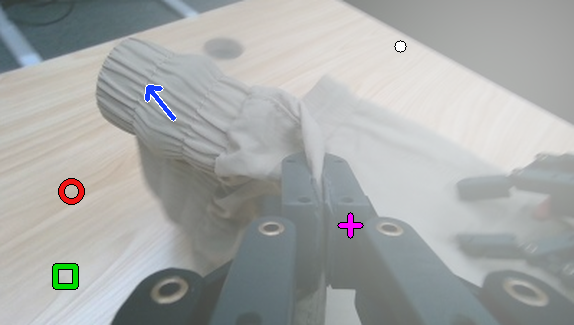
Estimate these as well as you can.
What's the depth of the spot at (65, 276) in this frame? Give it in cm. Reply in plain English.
Roughly 20.3 cm.
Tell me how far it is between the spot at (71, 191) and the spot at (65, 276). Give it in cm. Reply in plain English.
Roughly 6.9 cm.
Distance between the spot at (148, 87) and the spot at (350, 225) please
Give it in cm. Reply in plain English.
Estimated: 9.4 cm.
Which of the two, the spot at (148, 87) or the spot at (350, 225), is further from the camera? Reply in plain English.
That would be the spot at (148, 87).
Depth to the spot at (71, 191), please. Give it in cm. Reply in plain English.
Depth: 24.0 cm.
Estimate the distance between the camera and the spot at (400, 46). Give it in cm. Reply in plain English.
The spot at (400, 46) sits about 45.9 cm away.
